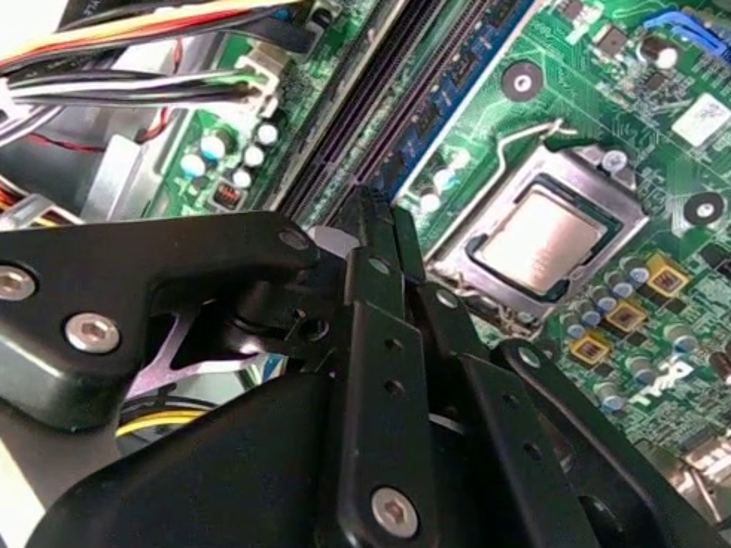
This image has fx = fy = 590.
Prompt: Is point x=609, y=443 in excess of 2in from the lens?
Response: Yes.

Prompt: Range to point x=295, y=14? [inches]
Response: 5.8in.

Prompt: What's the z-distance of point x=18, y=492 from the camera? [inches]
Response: 2.6in.

